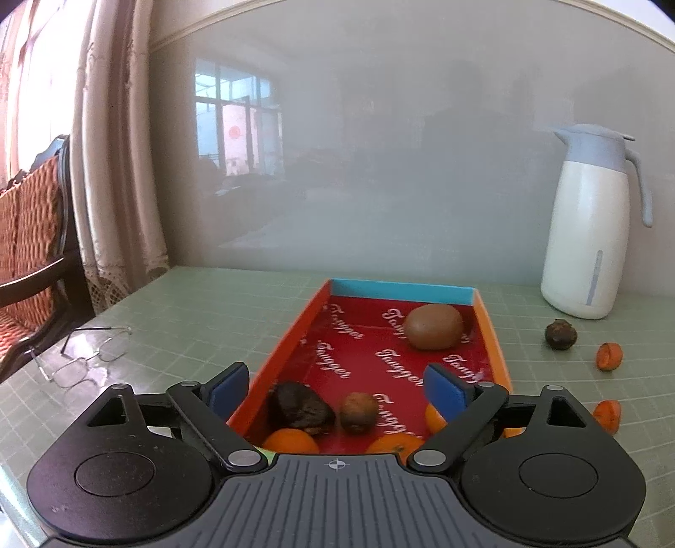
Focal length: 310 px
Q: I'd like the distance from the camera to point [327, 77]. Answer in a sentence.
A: From where the picture was taken, point [327, 77] is about 439 mm away.
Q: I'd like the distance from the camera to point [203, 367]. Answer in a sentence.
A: From where the picture was taken, point [203, 367] is about 302 mm away.
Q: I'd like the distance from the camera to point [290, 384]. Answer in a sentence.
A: From where the picture was taken, point [290, 384] is about 224 mm away.
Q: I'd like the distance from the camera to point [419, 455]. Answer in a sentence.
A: From where the picture was taken, point [419, 455] is about 62 mm away.
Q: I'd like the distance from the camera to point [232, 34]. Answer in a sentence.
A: From where the picture was taken, point [232, 34] is about 437 mm away.
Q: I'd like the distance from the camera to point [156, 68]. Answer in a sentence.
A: From where the picture was taken, point [156, 68] is about 498 mm away.
